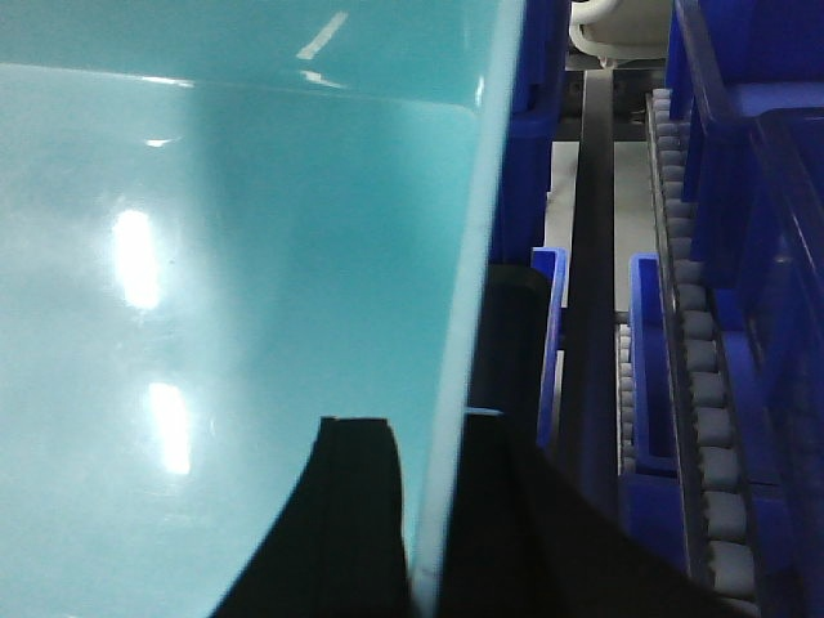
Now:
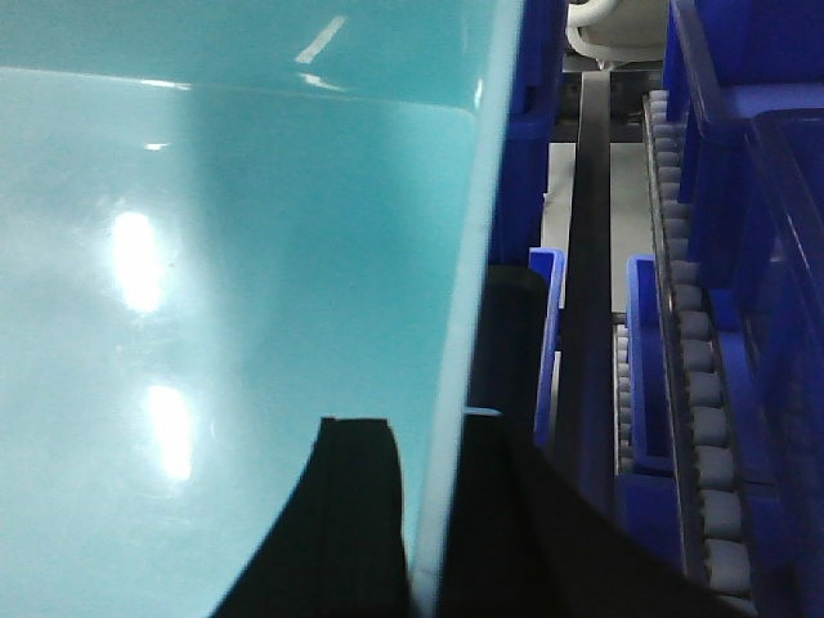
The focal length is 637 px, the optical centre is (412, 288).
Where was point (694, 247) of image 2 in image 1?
[698, 247]
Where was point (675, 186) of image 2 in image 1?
[678, 184]
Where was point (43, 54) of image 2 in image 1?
[40, 52]
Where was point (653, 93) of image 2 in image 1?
[656, 91]
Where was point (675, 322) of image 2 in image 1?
[678, 322]
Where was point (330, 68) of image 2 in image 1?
[331, 66]
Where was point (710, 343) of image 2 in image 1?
[713, 342]
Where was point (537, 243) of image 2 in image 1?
[540, 243]
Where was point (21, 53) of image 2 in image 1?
[18, 50]
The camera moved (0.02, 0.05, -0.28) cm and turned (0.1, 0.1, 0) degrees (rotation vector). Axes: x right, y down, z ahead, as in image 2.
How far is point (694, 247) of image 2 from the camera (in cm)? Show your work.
Match in image 1: (698, 247)
Lens distortion: small
Without the rotation = (698, 247) rotated by (-0.1, -0.1, 0) degrees = (697, 248)
Disparity in x = 697 - 694 = 3 px, too small to triangulate
Estimated depth ≈ 59.1 cm
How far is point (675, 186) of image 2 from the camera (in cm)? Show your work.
Match in image 1: (678, 184)
Lens distortion: small
Without the rotation = (678, 184) rotated by (-0.1, -0.1, 0) degrees = (677, 185)
Disparity in x = 677 - 675 = 2 px, too small to triangulate
Estimated depth ≈ 67.4 cm
